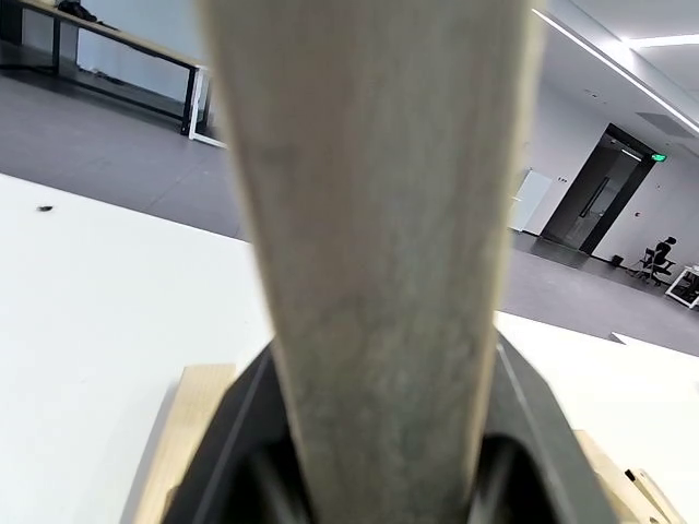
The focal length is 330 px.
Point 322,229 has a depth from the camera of 4 centimeters.
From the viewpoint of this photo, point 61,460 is 20 centimeters away.
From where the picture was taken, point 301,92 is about 4 centimeters away.
